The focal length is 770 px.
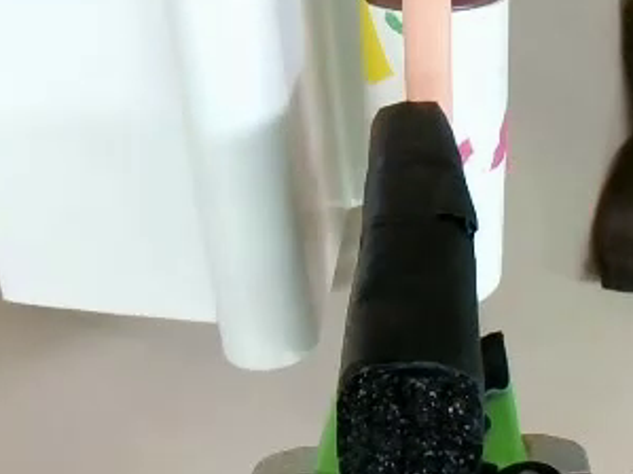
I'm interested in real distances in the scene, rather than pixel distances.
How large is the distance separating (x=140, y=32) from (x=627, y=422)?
0.396m

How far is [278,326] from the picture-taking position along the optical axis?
18.9cm

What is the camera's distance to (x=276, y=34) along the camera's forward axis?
16.6cm

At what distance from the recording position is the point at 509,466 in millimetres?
111

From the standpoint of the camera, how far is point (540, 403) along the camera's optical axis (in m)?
0.397

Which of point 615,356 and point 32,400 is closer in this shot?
point 32,400

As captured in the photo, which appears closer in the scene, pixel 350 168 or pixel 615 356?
pixel 350 168

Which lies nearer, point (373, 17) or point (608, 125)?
point (373, 17)

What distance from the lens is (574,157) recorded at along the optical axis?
353 mm

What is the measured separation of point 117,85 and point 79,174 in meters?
0.031

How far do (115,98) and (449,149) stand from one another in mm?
91

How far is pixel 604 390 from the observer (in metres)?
0.425

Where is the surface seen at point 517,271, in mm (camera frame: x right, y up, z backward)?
(95, -18, -356)

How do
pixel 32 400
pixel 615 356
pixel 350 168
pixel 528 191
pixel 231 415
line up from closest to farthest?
pixel 350 168, pixel 32 400, pixel 231 415, pixel 528 191, pixel 615 356

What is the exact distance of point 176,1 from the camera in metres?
0.162

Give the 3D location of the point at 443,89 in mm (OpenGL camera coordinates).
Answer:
(30, 35, -179)

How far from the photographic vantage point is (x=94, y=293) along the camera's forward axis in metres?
0.223

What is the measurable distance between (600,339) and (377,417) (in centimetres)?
34.0

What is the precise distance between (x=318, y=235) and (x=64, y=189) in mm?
75

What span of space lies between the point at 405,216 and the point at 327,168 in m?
0.067

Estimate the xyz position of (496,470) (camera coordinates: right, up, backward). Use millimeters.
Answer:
(27, -37, -113)

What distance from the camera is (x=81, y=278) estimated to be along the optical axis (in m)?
0.222

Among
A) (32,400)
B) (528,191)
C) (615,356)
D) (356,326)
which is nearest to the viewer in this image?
(356,326)
